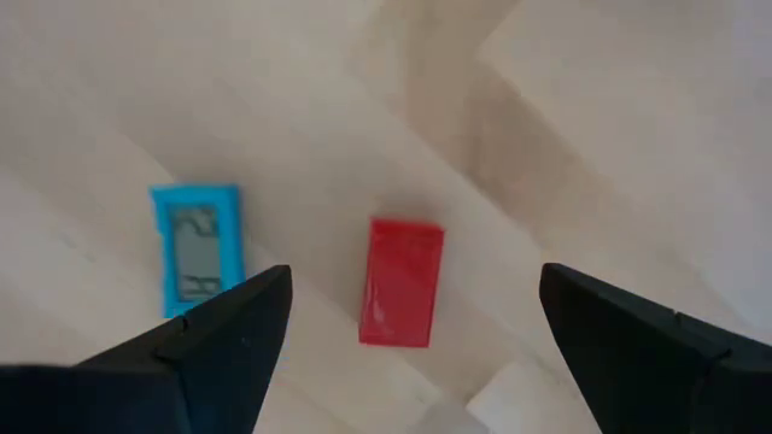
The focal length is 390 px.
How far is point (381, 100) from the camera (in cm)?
18.9
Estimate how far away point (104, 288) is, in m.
0.194
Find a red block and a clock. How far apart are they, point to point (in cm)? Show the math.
Red block: pixel (405, 242), depth ≈ 18.5 cm
Clock: pixel (197, 209), depth ≈ 18.0 cm
Offset across the image ≈ 9.8 cm
Depth offset = 18.5 − 18.0 = 0.5 cm
Straight-line distance = √(offset across the image² + depth offset²) = √(9.8² + 0.5²) = 9.8 cm
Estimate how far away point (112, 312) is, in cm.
19.6
